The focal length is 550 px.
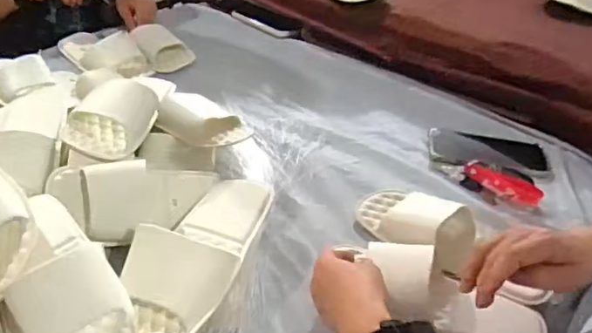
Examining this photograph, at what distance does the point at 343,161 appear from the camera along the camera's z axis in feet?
2.715

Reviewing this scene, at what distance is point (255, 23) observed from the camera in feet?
3.846

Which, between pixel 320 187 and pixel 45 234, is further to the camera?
pixel 320 187

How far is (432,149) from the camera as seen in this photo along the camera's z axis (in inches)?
33.16

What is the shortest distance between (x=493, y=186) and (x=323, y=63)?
0.402 m

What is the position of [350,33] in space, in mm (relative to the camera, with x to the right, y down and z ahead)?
(94, -244, 1065)

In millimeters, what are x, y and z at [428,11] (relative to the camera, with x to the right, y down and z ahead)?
(238, -288, 1107)

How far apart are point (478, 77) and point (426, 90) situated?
0.267 ft

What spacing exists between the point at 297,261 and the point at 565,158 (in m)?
0.437

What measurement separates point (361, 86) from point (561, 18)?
0.367 meters

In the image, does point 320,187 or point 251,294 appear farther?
point 320,187

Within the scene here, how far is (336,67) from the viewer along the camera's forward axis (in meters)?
1.037

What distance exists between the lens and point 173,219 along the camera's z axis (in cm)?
65.1

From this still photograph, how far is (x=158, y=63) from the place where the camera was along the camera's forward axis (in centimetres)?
97.6

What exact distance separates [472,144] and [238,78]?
392mm

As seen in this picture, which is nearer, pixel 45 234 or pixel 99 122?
pixel 45 234

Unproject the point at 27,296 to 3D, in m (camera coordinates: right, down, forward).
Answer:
(-0.246, 0.120, 0.470)

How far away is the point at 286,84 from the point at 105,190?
1.457 feet

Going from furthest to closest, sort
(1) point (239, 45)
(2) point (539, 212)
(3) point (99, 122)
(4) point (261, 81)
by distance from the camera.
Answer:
1. (1) point (239, 45)
2. (4) point (261, 81)
3. (2) point (539, 212)
4. (3) point (99, 122)

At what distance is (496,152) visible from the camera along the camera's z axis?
2.854 ft

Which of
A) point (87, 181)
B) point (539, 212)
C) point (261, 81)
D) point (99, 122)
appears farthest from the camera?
point (261, 81)

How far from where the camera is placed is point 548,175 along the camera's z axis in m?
0.827

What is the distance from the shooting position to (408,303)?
1.931ft
